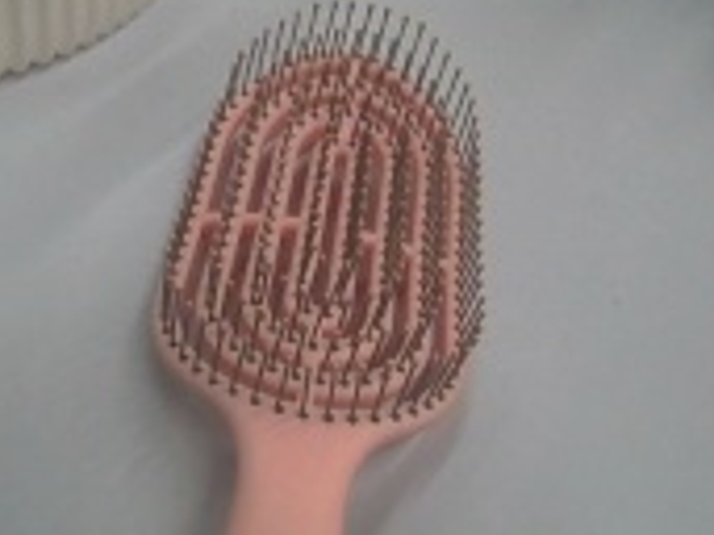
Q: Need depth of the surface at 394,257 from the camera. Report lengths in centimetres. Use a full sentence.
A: From where the picture was taken, the surface at 394,257 is about 21.9 centimetres away.
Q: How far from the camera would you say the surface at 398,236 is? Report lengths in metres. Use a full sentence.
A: In camera coordinates, the surface at 398,236 has a depth of 0.224 metres.
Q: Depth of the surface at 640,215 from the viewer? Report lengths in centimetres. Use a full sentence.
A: Along the camera's viewing axis, the surface at 640,215 is 26.2 centimetres out.
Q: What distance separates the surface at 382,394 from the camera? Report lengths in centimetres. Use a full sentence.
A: The estimated depth of the surface at 382,394 from the camera is 18.4 centimetres.
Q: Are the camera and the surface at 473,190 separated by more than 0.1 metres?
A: Yes.
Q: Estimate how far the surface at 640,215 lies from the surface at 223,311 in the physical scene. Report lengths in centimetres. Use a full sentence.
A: The distance from the surface at 223,311 to the surface at 640,215 is 13.0 centimetres.
